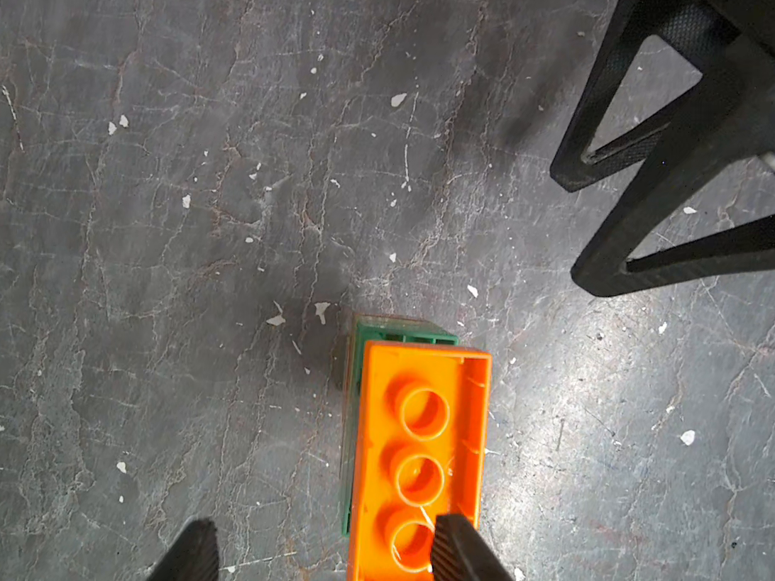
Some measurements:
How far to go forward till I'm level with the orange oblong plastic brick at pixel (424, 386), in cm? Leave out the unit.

3.5

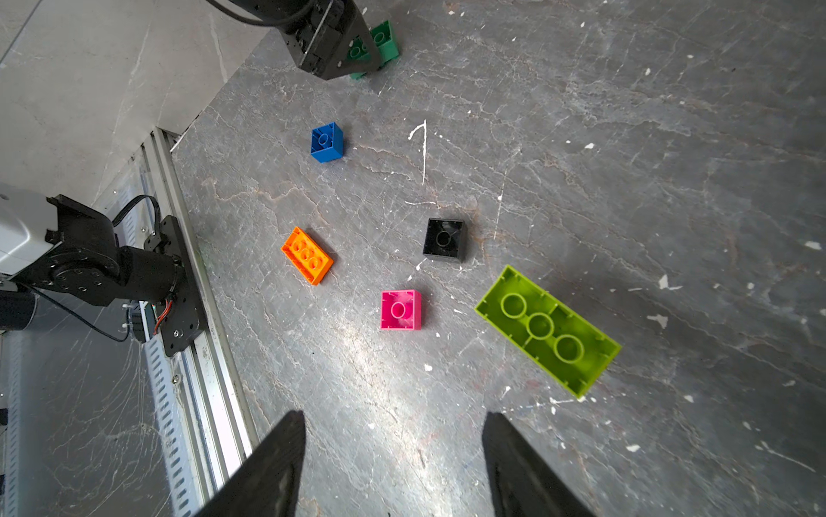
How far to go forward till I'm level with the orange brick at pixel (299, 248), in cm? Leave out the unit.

23.3

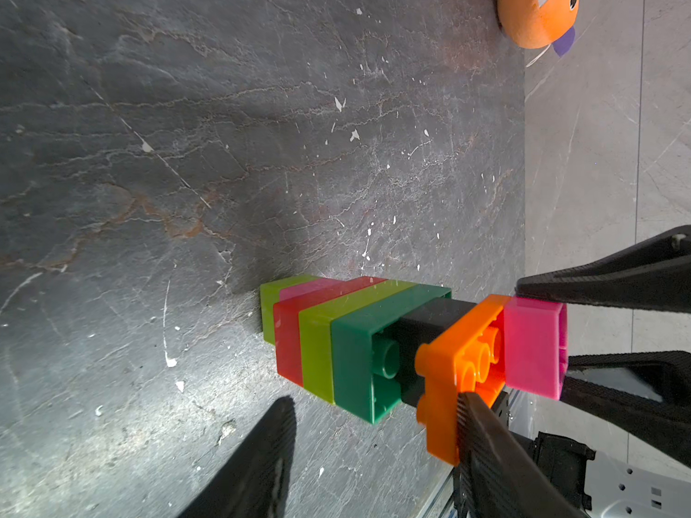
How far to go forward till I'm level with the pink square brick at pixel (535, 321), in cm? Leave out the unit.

2.7

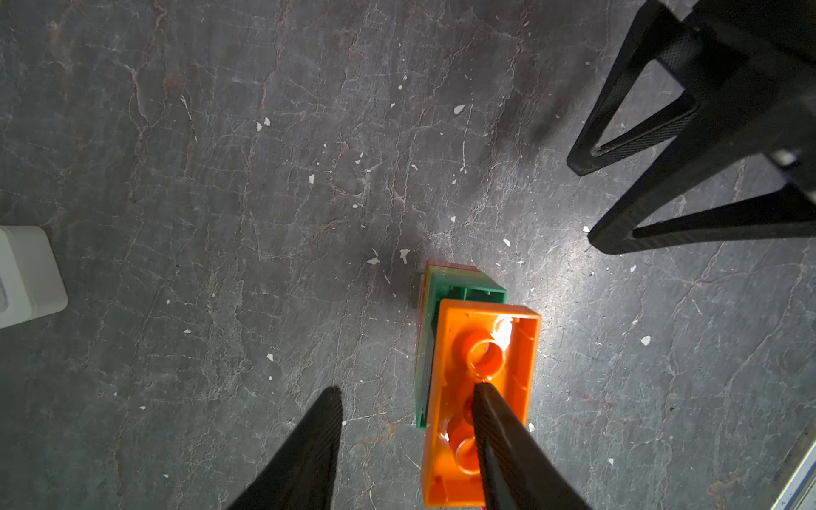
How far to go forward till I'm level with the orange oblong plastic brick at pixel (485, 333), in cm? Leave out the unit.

0.8

